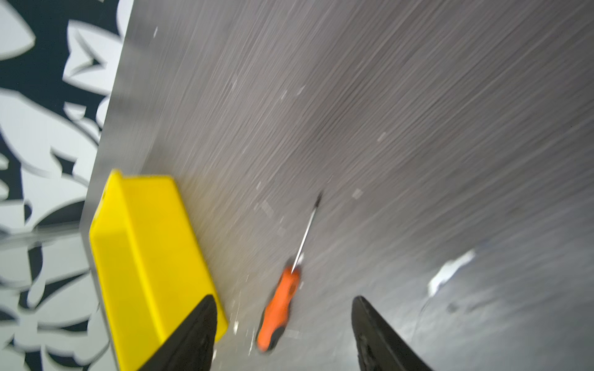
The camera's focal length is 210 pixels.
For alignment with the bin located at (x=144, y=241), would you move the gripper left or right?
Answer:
left
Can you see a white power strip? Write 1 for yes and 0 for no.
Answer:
0
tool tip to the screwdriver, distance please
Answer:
approx. 0.124 metres
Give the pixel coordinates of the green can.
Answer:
no green can in this image
